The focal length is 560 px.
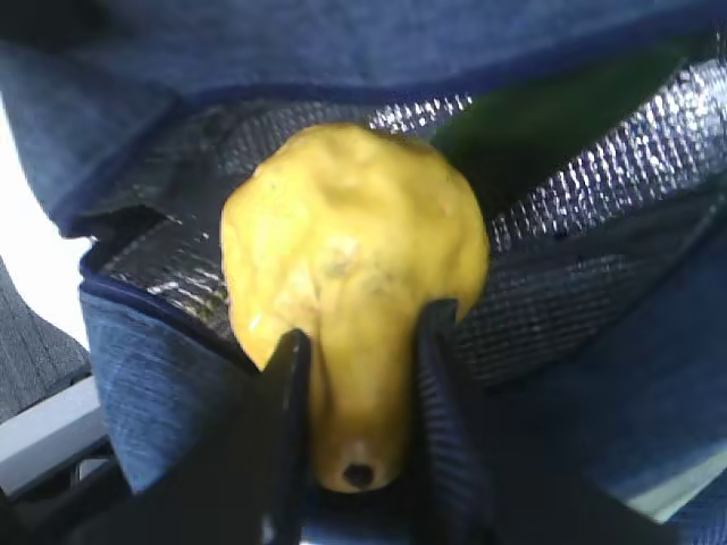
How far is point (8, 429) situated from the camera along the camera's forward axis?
746mm

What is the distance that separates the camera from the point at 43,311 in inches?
12.53

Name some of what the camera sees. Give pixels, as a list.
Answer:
- dark green cucumber [546, 120]
- pear [352, 261]

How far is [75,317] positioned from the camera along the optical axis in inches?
12.35

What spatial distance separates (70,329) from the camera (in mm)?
313

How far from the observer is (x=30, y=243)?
1.060 feet

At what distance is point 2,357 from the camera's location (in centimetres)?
123.0
